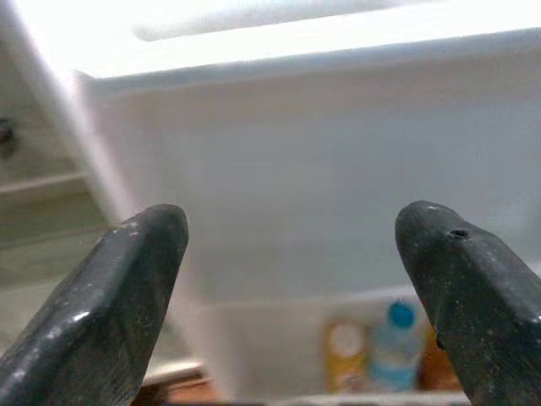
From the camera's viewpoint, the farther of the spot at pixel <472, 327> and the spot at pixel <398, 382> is the spot at pixel <398, 382>.
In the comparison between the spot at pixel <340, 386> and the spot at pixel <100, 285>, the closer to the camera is the spot at pixel <100, 285>.
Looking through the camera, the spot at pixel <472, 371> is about 6.9 cm away.
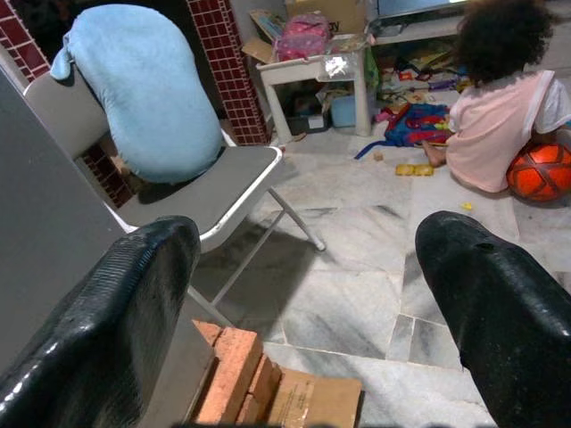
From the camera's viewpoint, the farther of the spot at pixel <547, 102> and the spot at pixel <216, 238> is the spot at pixel <547, 102>.
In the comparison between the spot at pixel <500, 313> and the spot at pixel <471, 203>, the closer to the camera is the spot at pixel <500, 313>.
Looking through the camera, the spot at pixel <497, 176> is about 118.2 cm away.
